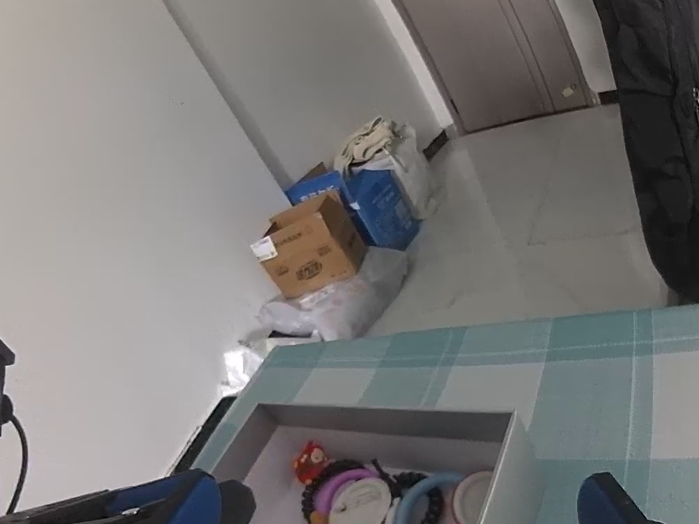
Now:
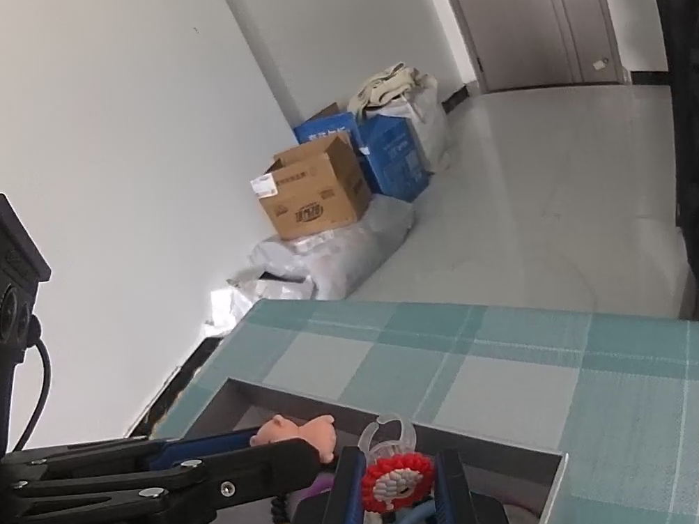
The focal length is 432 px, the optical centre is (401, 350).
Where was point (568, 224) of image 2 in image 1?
[553, 250]
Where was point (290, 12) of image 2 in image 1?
[269, 79]
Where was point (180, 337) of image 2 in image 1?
[198, 400]
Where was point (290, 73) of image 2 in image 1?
[276, 138]
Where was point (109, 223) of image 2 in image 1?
[121, 294]
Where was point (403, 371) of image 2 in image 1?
[402, 387]
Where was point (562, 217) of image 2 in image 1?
[547, 244]
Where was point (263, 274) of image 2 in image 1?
[272, 332]
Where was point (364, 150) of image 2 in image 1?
[354, 205]
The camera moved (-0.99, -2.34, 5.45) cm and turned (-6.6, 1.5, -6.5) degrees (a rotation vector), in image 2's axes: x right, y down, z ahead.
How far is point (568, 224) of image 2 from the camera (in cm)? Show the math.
Same point in image 1: (553, 250)
Lens distortion: too large to triangulate
Estimated depth ≈ 104.4 cm
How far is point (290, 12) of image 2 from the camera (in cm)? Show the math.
Same point in image 1: (269, 79)
Lens distortion: too large to triangulate
Estimated depth ≈ 112.9 cm
